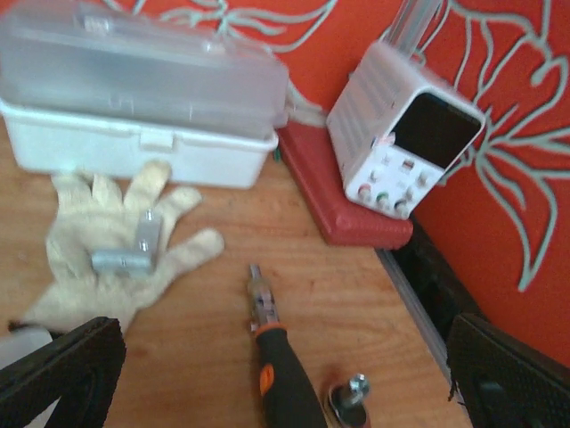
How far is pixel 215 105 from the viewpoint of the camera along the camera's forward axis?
34.5 centimetres

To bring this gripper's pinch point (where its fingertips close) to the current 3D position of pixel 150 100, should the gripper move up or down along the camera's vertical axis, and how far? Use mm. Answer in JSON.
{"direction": "up", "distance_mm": 137}

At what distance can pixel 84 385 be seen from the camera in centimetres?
8.3

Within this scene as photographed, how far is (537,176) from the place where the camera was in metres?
0.346

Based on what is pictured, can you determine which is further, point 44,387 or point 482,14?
point 482,14

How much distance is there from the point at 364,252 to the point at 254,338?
18.8 cm

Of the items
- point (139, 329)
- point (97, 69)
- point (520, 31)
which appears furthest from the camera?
point (520, 31)

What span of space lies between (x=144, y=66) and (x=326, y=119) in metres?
0.337

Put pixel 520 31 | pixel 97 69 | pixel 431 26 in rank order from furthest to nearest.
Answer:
1. pixel 431 26
2. pixel 520 31
3. pixel 97 69

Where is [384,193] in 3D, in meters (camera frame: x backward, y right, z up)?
(-0.394, 0.116, 0.021)

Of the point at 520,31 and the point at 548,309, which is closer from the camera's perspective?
the point at 548,309

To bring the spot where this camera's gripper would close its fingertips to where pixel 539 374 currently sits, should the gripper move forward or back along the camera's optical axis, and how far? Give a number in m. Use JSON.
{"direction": "back", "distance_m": 0.034}

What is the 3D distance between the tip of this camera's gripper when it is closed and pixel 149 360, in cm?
19.2

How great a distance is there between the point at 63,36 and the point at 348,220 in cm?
31.3

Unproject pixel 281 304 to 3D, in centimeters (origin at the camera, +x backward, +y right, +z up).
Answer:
(-32.0, 0.0, -8.5)

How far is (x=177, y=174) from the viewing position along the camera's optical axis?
1.253 ft

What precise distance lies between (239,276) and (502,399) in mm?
266

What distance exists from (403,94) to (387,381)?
0.269 m

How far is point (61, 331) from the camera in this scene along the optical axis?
0.231 m

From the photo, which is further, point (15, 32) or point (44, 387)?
point (15, 32)

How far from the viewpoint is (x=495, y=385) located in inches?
3.14

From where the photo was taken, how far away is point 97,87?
0.302 metres

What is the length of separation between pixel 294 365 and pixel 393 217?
0.764 ft

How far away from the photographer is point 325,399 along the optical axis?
0.262m

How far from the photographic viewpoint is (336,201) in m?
0.401

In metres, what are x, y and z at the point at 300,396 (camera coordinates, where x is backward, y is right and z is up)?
(-0.226, 0.012, -0.121)

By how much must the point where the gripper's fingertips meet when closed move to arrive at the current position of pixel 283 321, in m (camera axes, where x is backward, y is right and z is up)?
(-0.212, 0.000, -0.064)
